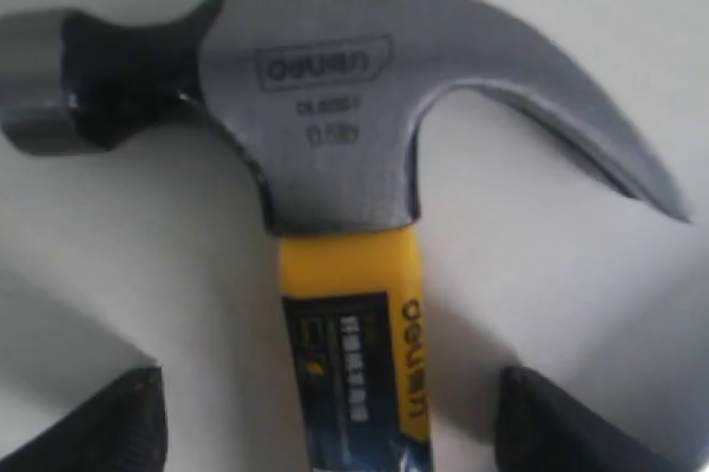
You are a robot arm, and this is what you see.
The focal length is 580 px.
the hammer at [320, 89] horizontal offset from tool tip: 0.3 cm left
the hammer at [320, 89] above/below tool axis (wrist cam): 6.5 cm up
